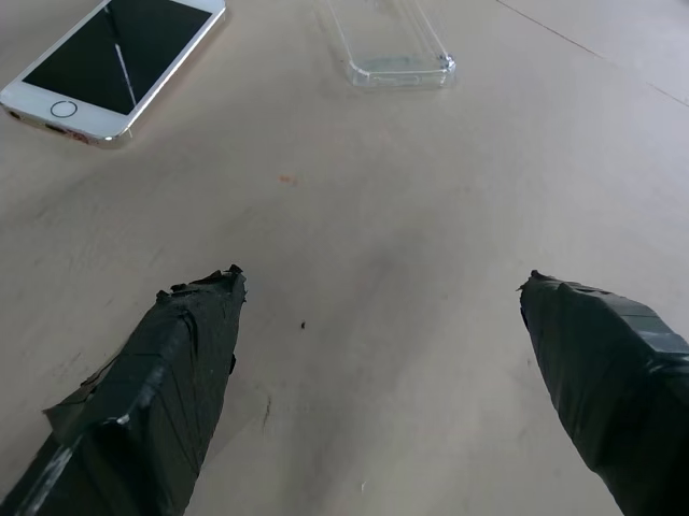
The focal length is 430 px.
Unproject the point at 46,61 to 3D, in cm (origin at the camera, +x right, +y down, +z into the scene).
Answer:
(-13.4, -9.0, 19.3)

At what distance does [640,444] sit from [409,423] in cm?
7.9

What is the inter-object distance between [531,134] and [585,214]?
5.2 centimetres

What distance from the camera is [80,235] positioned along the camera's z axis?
156 millimetres

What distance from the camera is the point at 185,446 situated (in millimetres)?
67

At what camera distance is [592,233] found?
190 millimetres

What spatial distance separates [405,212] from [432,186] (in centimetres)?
2.2

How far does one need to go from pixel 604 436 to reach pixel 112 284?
147mm

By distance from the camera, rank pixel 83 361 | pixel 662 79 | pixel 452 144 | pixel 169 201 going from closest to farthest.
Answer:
1. pixel 83 361
2. pixel 169 201
3. pixel 452 144
4. pixel 662 79

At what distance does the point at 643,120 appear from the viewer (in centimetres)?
24.5

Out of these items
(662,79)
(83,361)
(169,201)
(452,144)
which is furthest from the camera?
(662,79)

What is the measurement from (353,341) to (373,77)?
0.15 meters

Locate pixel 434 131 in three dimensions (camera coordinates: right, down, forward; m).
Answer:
(0.047, -0.063, 0.210)

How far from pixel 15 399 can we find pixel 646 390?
15.6cm

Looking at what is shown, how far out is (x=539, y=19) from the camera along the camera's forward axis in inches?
11.37

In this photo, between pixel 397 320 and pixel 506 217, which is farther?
pixel 506 217

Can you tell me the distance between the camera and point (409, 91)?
22.4cm

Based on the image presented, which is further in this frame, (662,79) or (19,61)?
(662,79)

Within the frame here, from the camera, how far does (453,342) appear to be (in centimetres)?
15.2

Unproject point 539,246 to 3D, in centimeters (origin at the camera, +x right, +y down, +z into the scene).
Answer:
(8.6, -0.5, 18.2)

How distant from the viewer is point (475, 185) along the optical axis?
19.6 cm

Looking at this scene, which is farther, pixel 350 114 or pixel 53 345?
pixel 350 114

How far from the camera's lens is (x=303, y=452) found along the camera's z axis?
12.6 cm
